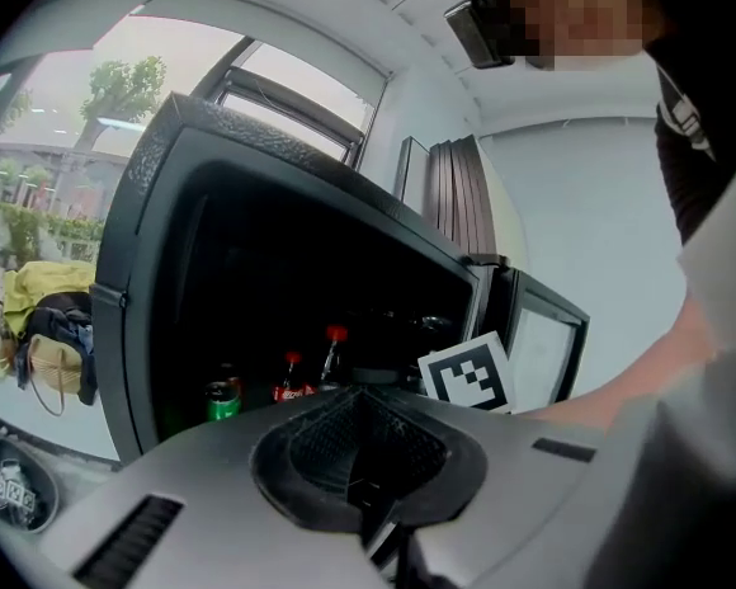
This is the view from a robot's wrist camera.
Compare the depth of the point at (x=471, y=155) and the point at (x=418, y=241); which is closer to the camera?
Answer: point at (x=418, y=241)
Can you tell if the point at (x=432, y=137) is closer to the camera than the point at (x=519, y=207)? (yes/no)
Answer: yes
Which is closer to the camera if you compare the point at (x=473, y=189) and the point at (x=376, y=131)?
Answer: point at (x=473, y=189)
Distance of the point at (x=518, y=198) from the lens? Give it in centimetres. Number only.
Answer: 122.2
